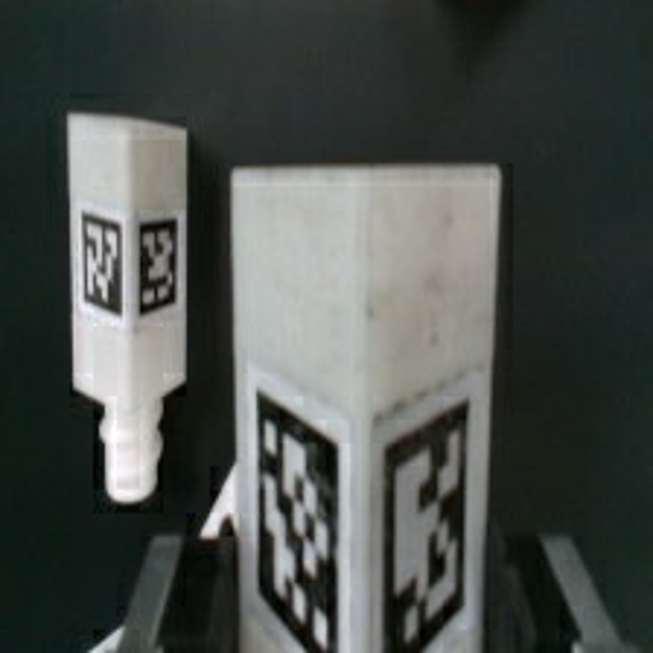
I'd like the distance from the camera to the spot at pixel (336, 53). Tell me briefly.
The camera is separated from the spot at pixel (336, 53) by 159 millimeters.
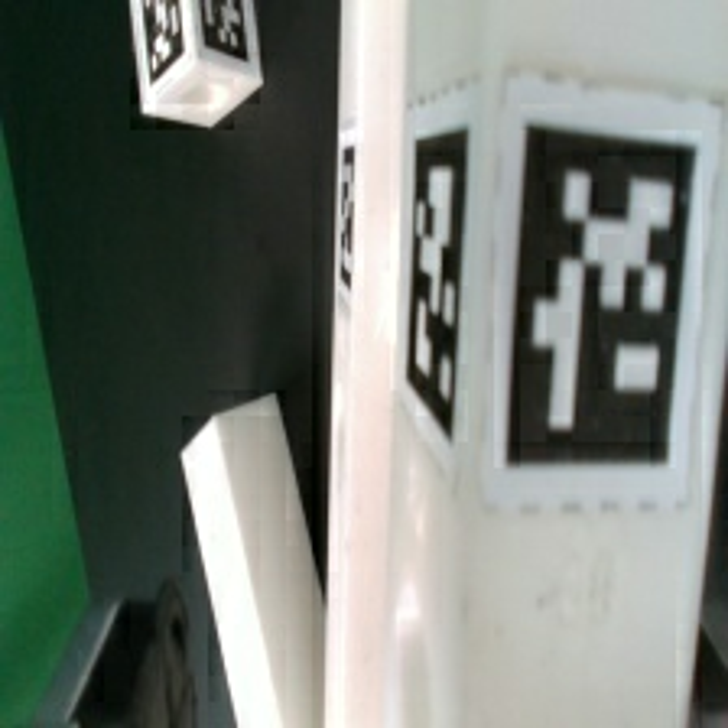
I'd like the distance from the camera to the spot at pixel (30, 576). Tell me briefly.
The camera is separated from the spot at pixel (30, 576) by 546 millimeters.
